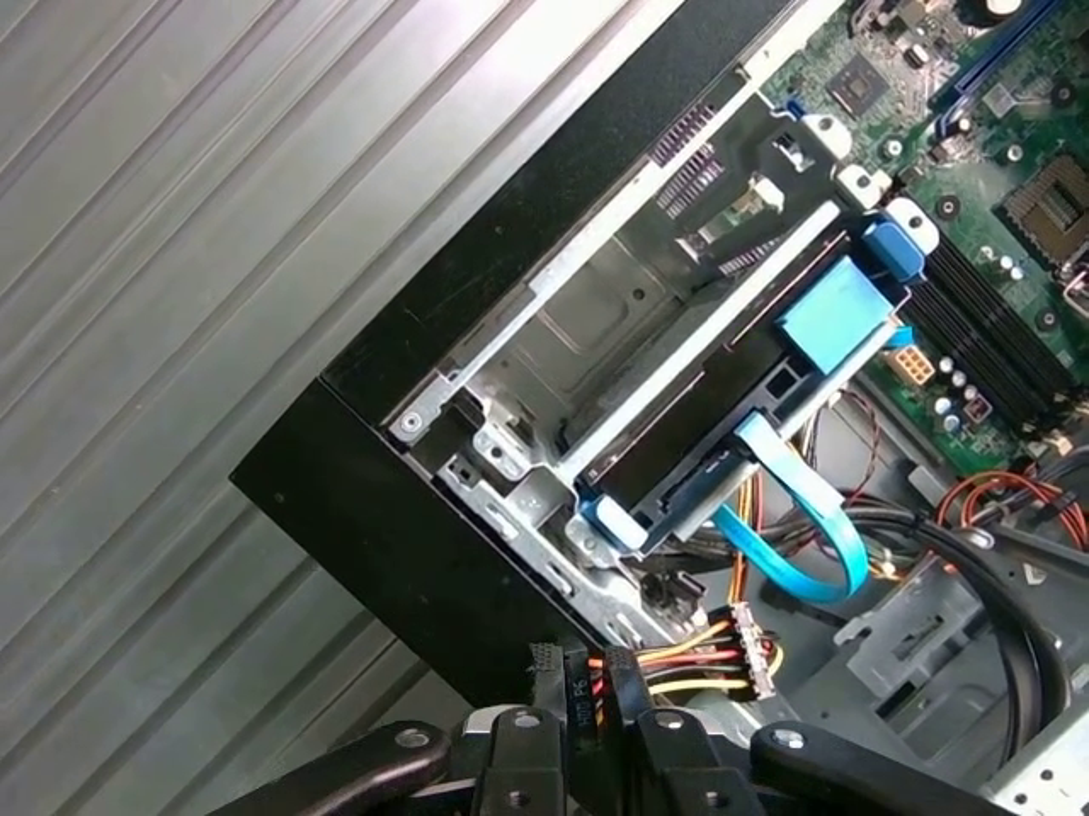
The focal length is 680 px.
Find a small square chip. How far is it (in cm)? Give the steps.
Location: (856, 85)
Opposite edges: (840, 103), (875, 68)
Apparent span = √((875 - 840)² + (103 - 68)²) = 49 px
True span ≈ 2.3 cm
Distance from the camera = focal length · true span / apparent span = 680 · 2.3 / 49 = 31.9 cm
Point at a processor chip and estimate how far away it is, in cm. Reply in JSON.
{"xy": [1049, 208], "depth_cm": 32.2}
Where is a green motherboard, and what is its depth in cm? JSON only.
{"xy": [887, 72], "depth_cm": 31.6}
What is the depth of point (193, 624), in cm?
35.2
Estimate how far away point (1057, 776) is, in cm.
19.1
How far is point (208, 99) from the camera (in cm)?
32.9
